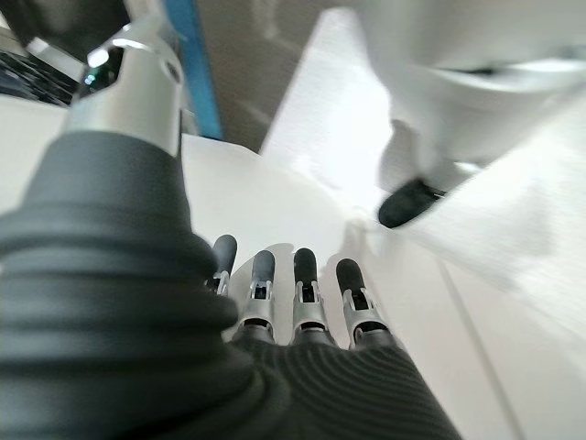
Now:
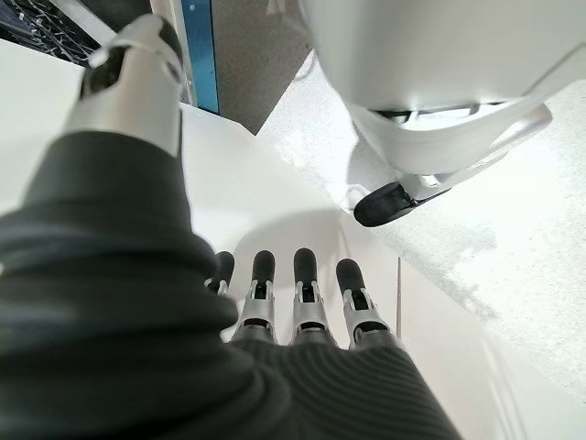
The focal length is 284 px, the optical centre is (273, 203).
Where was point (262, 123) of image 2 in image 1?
[266, 140]
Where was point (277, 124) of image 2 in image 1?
[281, 139]
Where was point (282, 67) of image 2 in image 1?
[277, 83]
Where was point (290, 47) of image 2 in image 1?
[282, 62]
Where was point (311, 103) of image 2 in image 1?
[312, 113]
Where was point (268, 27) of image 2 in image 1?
[257, 48]
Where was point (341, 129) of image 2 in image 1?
[348, 134]
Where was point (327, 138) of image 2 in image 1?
[335, 145]
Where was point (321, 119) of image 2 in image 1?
[326, 127]
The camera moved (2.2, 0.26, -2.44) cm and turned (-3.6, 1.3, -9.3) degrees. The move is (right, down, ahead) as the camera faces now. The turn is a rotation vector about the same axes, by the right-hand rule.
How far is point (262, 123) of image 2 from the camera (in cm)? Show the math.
Match in image 1: (266, 140)
Lens distortion: small
Corrected for the turn = (266, 140) rotated by (3.6, -1.3, 9.3) degrees = (271, 120)
Shift in x = 271 − 262 = 9 px, too small to triangulate
Estimated depth ≈ 68.7 cm
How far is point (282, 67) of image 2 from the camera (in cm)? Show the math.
Match in image 1: (277, 83)
Lens distortion: small
Corrected for the turn = (277, 83) rotated by (3.6, -1.3, 9.3) degrees = (292, 63)
Shift in x = 292 − 282 = 10 px
Pixels from centre = 292 − 273 = 19 px
Depth = (focal length × move right − pixels from centre × move ahead) / shift = (284 × 2.2 − 19 × (-2.44)) / 10 = (624.8 − (-46.36)) / 10 = 671.16 / 10 = 67.1 cm
